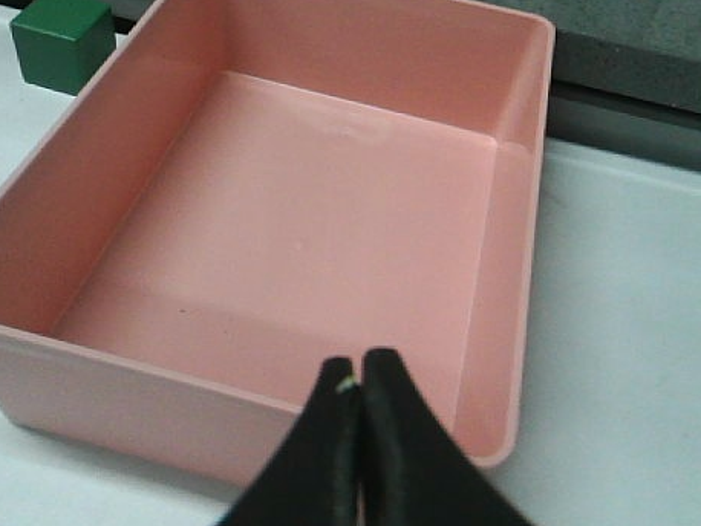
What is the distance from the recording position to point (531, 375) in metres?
0.418

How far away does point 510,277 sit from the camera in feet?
1.220

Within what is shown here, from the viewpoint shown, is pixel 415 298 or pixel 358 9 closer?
pixel 415 298

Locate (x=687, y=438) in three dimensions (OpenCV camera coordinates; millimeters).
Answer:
(179, 92, 404)

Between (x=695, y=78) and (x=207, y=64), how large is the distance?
12.94 inches

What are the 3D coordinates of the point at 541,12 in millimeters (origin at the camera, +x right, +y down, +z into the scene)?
(128, -167, 490)

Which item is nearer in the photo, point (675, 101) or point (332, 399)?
point (332, 399)

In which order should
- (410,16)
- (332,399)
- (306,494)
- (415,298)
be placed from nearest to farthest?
1. (306,494)
2. (332,399)
3. (415,298)
4. (410,16)

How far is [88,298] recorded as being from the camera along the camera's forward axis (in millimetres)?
413

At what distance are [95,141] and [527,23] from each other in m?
0.274

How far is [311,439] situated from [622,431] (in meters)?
0.352

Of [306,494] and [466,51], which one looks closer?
[306,494]

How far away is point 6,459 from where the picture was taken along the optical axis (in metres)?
0.356

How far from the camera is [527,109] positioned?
464mm

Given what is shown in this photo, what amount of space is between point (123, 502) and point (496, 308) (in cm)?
19.8

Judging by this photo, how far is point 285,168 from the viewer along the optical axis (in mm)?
495

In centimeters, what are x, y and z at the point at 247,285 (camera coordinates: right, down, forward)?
(-5.9, 1.2, 43.1)

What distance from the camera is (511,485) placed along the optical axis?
376 mm

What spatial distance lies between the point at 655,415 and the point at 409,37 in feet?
0.916

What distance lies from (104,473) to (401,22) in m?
0.325

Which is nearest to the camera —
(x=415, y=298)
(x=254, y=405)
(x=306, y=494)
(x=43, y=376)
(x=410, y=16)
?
(x=306, y=494)

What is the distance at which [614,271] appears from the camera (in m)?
0.473

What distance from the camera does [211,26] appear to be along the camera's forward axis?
1.676 ft
